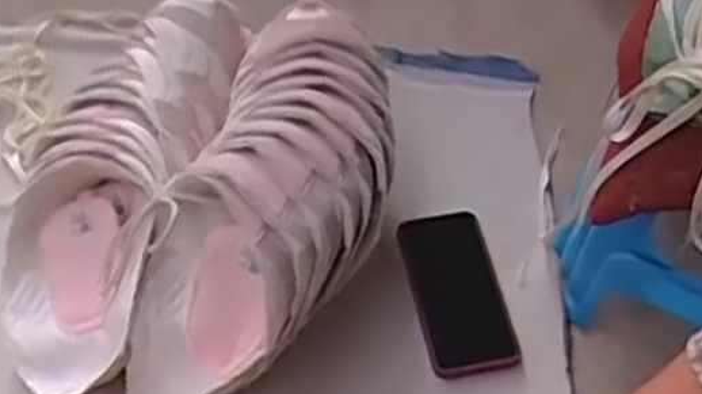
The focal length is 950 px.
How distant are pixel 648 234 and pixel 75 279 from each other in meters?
0.490

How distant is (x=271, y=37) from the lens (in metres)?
0.884

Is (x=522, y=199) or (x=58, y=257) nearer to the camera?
(x=58, y=257)

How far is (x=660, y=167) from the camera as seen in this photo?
649mm

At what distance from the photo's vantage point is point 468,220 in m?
0.928

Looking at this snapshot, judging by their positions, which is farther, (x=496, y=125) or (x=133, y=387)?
(x=496, y=125)

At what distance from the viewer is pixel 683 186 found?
65.1cm

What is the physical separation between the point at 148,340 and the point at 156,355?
1.5 centimetres

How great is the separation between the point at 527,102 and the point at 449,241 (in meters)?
0.236

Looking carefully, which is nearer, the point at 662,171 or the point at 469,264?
the point at 662,171

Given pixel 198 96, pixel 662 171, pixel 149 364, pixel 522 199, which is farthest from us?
pixel 522 199

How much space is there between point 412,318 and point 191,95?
0.290 meters

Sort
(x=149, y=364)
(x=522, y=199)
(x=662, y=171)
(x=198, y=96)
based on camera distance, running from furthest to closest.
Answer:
(x=522, y=199), (x=198, y=96), (x=149, y=364), (x=662, y=171)

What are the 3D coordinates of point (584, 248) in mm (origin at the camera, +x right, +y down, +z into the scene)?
(211, 46, 851)

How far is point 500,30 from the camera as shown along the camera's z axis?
1125 millimetres

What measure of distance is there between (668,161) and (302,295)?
11.87 inches

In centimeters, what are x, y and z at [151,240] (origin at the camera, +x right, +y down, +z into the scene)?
(-16.7, 3.6, 79.6)

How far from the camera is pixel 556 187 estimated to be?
1.028m

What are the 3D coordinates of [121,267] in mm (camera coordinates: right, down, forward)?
(-195, 60, 813)

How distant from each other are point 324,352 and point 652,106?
0.365m

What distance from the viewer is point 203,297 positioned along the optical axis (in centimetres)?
79.5

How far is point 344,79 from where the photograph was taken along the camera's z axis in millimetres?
861

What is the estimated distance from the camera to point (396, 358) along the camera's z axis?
862 mm
